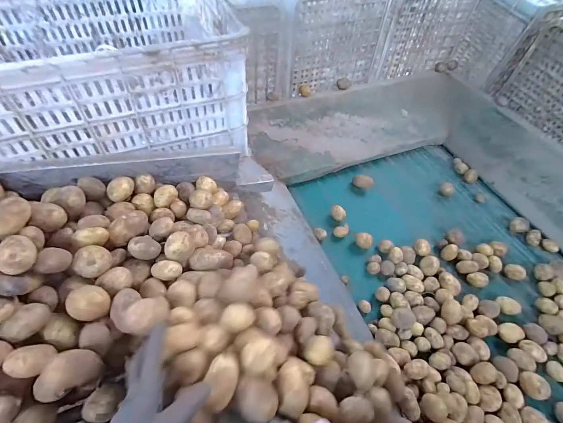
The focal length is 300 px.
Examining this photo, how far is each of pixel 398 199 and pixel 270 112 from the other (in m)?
0.521

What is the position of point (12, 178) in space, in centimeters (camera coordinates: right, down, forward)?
(-43.7, -5.4, 49.0)

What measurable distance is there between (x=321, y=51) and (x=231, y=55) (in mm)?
540

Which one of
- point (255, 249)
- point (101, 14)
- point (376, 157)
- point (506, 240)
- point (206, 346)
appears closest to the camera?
point (206, 346)

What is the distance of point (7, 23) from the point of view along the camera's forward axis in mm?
618

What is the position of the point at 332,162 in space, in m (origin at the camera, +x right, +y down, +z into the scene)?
(0.176, -0.171, 1.044)

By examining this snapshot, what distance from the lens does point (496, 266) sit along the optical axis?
793mm

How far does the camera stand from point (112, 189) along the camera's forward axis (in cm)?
52.6

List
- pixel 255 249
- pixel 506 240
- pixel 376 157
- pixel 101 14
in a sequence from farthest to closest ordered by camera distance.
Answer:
pixel 376 157, pixel 506 240, pixel 101 14, pixel 255 249

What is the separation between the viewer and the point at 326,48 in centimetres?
96.1

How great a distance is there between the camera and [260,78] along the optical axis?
96.8 centimetres

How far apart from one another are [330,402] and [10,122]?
2.096 ft

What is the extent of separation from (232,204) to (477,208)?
767mm

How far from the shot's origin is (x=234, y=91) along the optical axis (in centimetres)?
58.1

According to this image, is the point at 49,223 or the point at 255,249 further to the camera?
the point at 255,249

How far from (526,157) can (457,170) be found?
19.5 centimetres

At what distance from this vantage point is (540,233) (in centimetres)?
85.6

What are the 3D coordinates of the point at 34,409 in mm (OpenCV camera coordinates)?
(-286, 229, 349)

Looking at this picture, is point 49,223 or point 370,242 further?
point 370,242

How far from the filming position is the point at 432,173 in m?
1.017

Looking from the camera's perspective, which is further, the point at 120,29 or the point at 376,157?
the point at 376,157

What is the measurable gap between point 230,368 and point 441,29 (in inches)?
49.41

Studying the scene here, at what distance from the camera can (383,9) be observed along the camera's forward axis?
3.080 ft
